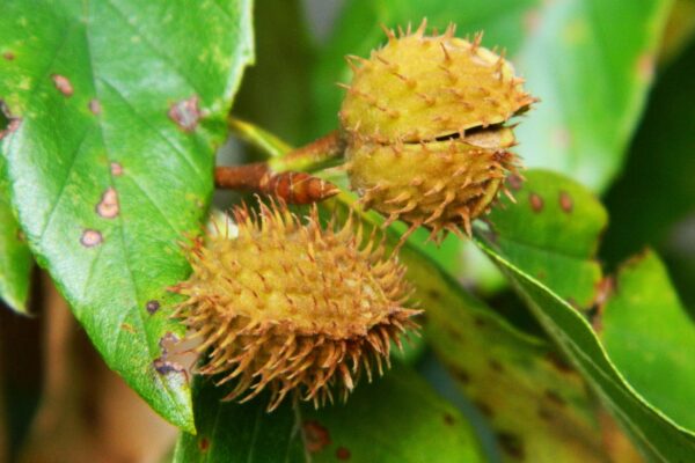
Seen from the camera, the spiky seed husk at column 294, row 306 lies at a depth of 11.5 cm.
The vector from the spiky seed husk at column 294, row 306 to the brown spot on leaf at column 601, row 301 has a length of 4.4 cm.
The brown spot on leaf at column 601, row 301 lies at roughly 14.7 cm from the camera.
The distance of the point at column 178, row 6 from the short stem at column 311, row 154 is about 1.8 cm.
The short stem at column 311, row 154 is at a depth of 12.7 cm.
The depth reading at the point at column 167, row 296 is 11.6 cm.
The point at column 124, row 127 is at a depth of 12.3 cm.
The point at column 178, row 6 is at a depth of 13.0 cm.
